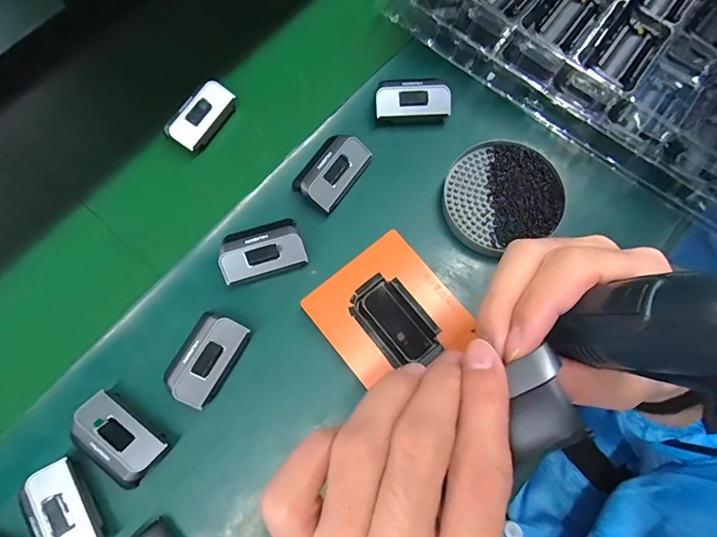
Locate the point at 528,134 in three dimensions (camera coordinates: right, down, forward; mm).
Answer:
(184, -146, 425)

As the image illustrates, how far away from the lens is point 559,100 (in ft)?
1.218

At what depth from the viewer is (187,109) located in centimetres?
41.7

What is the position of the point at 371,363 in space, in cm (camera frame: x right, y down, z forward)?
(1.2, 8.1, 34.2)

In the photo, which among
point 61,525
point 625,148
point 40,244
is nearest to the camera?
point 61,525

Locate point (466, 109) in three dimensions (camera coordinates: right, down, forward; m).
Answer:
(0.116, -0.171, 0.423)

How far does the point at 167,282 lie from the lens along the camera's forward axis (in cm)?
37.6

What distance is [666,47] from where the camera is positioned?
0.358 metres

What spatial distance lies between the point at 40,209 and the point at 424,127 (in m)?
0.615

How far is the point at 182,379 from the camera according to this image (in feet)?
1.114

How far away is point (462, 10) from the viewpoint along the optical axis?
382mm

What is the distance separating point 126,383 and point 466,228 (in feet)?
1.096

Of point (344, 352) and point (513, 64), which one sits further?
point (513, 64)

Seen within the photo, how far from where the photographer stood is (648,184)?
1.222 feet

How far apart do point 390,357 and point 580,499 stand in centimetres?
28.1

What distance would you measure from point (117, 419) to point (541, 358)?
0.338 m

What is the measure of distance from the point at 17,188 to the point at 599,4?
782 mm

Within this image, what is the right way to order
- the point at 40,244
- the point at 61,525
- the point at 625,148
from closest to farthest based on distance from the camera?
the point at 61,525, the point at 625,148, the point at 40,244

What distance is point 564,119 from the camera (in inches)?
15.00

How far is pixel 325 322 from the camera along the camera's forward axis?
1.163 ft

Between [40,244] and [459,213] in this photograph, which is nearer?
[459,213]

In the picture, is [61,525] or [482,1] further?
[482,1]

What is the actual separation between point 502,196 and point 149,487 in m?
0.400
